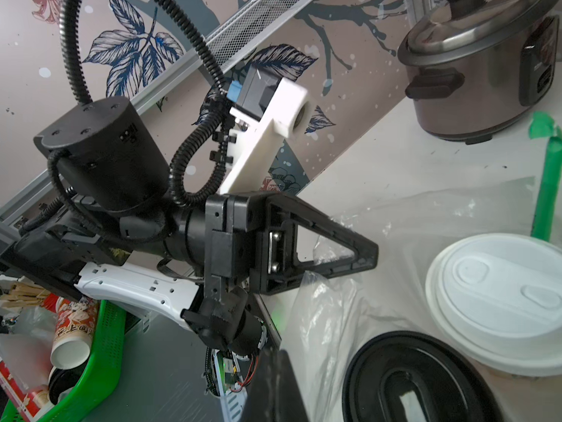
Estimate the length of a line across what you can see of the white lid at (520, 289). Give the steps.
Actual span ≈ 8.0 cm
Opposite edges: (497, 368), (536, 239)
Span in the image = √((536 - 497)² + (368 - 239)²) = 135 px
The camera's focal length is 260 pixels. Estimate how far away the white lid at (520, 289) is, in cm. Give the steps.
Distance from the camera = focal length × actual span / span in the image = 260 × 8.0 / 135 = 15.4 cm
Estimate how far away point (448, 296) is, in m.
0.173
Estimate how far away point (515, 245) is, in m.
0.167
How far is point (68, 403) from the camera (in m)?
0.488
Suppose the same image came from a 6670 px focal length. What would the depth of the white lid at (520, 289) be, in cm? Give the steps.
Distance from the camera = focal length × actual span / span in the image = 6670 × 8.0 / 135 = 395.3 cm
